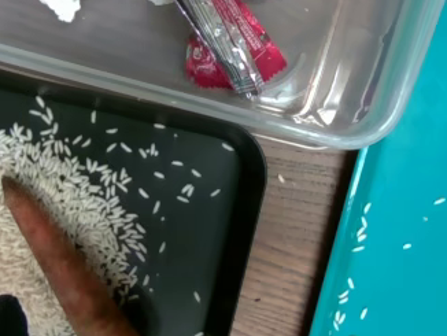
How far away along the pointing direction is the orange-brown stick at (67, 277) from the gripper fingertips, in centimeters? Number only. 10.9
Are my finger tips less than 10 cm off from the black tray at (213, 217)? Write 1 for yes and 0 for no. 0
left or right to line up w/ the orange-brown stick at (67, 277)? left
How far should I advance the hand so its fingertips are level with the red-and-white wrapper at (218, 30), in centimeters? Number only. 13.8
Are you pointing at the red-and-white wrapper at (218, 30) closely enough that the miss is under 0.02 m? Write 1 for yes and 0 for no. 0
